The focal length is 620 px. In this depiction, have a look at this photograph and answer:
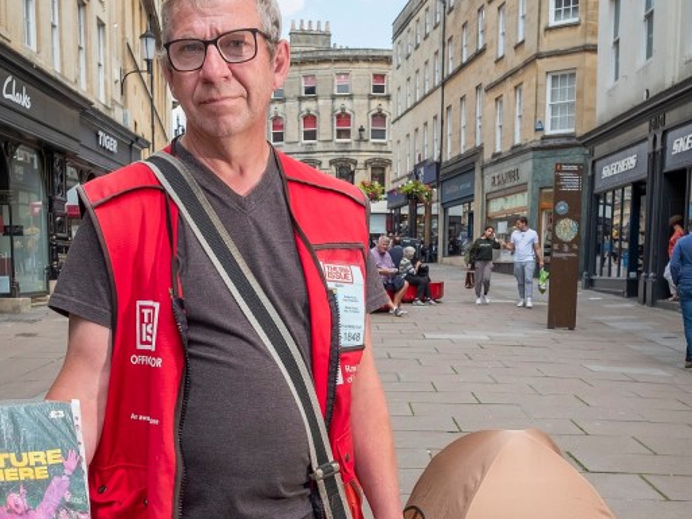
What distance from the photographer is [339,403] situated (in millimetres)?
1338

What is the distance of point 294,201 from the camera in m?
1.38

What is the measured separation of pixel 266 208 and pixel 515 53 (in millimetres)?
23457

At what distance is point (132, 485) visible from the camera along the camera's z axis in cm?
115

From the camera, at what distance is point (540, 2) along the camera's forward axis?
20.8m

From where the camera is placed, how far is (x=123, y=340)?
117 centimetres

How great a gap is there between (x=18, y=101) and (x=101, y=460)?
11.9 m

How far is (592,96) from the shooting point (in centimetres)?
2025

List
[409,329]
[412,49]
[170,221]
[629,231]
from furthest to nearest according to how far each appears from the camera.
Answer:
1. [412,49]
2. [629,231]
3. [409,329]
4. [170,221]

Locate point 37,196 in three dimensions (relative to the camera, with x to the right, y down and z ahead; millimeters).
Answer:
(-6665, -1366, 13011)

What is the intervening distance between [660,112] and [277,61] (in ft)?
45.2

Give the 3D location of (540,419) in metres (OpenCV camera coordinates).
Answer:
(1.53, 1.27, 5.05)

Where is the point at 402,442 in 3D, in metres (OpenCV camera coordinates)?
(0.39, 1.27, 4.38)

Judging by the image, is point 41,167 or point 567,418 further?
point 41,167

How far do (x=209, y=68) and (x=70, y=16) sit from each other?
15.0 meters

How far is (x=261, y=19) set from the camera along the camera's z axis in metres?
1.35

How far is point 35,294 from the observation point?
12.7 m

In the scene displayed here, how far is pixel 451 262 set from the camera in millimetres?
31760

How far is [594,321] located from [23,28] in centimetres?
1197

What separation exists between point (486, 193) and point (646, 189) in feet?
39.8

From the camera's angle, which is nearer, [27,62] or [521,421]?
[521,421]

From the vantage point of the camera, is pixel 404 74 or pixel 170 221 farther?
pixel 404 74

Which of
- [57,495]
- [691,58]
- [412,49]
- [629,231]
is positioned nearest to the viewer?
[57,495]
